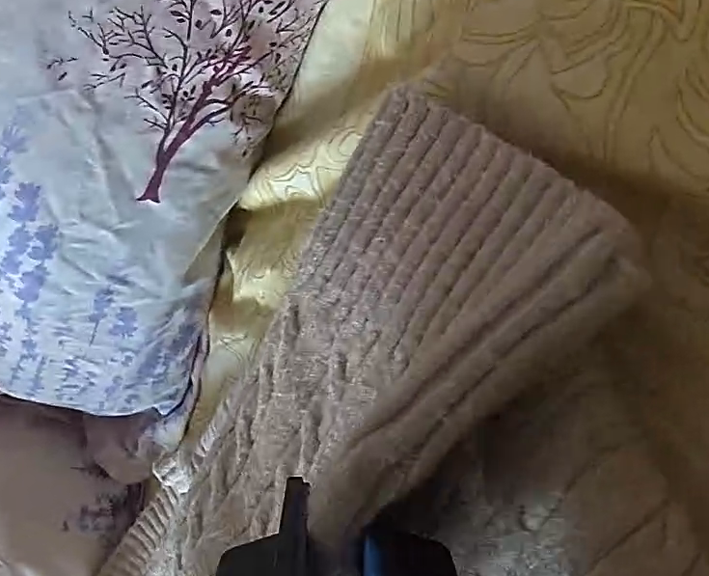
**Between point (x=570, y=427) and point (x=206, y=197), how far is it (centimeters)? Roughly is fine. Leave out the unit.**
15

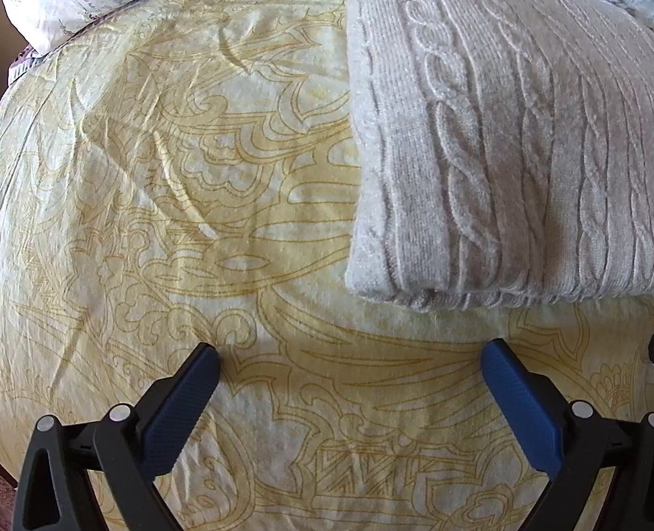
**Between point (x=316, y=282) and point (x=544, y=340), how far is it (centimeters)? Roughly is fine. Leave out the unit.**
9

